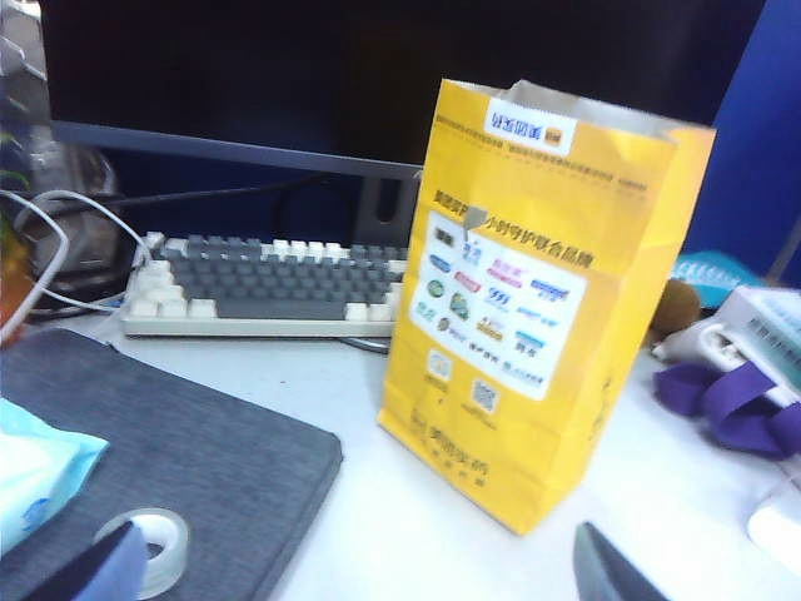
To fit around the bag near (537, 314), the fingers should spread 16.5 centimetres.
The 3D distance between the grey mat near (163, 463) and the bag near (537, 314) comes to 25.8 centimetres.
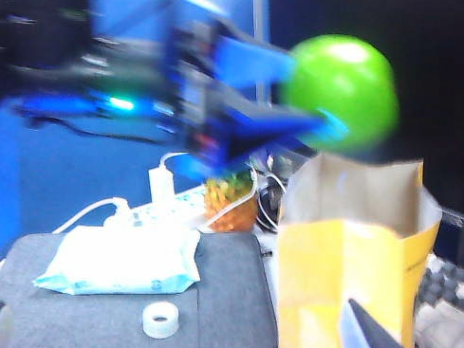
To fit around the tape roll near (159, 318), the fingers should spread 4.8 centimetres.
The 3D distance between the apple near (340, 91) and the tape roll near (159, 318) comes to 42.2 centimetres.
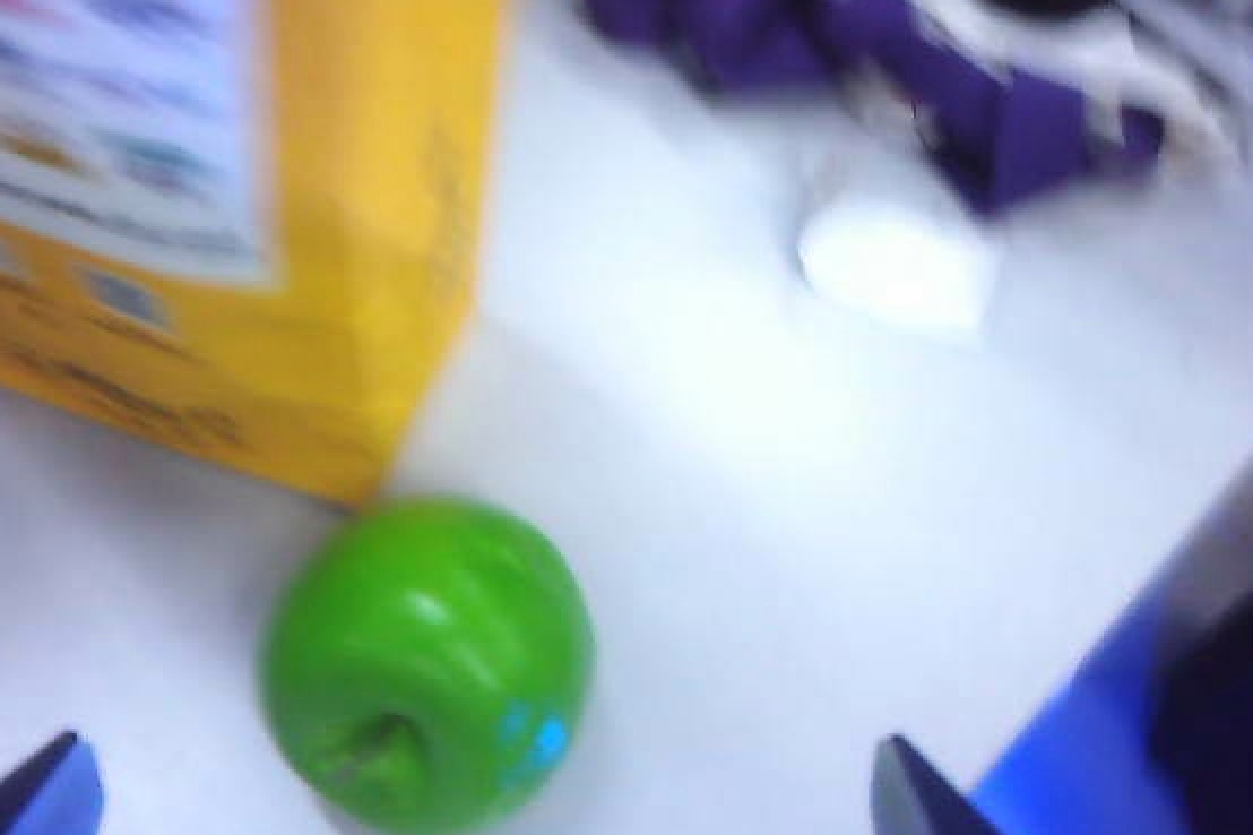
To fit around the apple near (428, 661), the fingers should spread 7.8 centimetres.
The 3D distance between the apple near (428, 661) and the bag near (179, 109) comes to 12.6 centimetres.
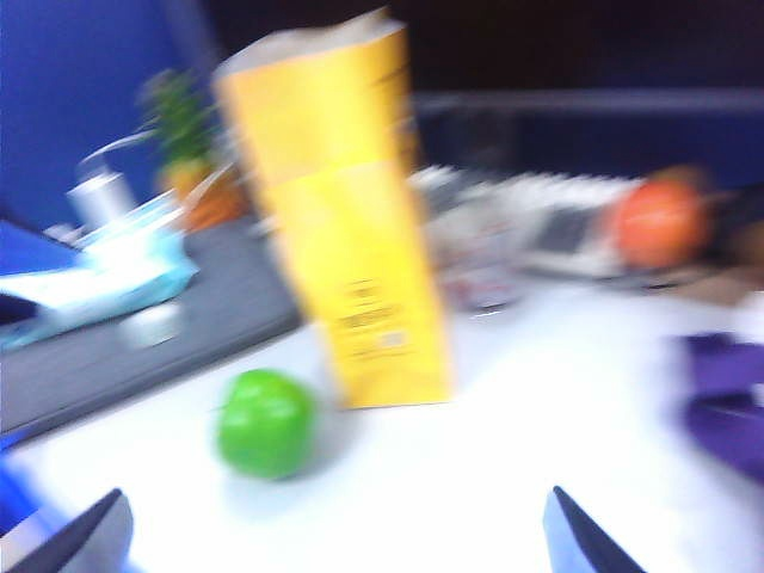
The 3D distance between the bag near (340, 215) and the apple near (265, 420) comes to 15.2 centimetres.
